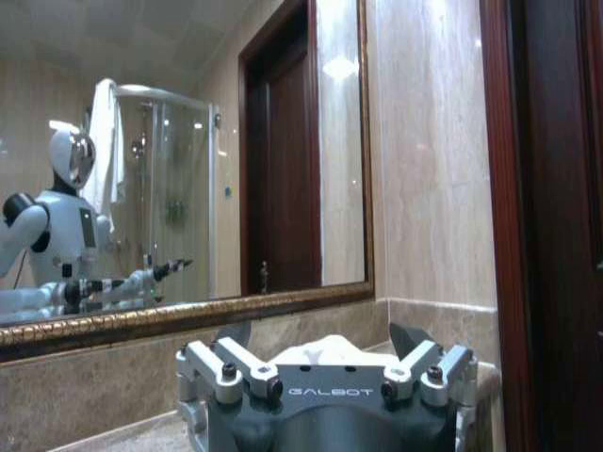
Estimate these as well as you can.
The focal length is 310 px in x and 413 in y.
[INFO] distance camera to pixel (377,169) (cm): 114.3
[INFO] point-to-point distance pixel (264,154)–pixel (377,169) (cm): 60.3
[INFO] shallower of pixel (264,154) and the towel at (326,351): towel at (326,351)
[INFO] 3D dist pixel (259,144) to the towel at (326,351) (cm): 98.5
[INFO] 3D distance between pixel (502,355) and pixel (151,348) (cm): 85.3
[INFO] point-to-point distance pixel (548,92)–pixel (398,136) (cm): 43.1
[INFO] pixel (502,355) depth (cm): 80.5
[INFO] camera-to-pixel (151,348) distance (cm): 61.0
